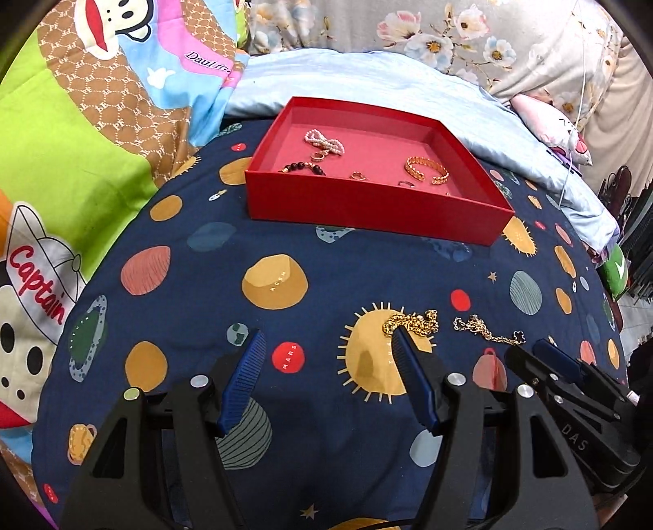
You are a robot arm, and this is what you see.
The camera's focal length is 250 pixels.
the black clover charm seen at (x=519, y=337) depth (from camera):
6 in
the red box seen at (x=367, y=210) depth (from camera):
8 in
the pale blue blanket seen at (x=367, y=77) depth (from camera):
22 in
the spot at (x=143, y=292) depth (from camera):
6 in
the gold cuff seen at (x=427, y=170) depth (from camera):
12 in
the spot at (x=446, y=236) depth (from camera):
8 in
